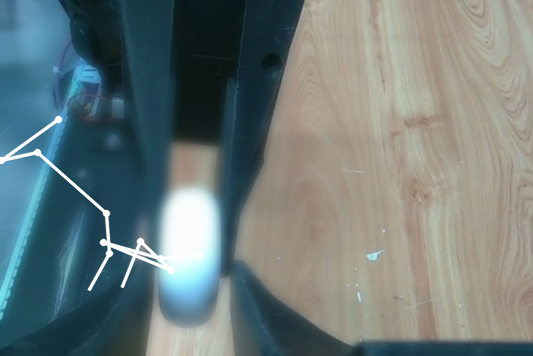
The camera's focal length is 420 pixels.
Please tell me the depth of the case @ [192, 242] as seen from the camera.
about 13.3 centimeters

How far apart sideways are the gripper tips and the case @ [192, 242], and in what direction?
right: 0.1 centimeters

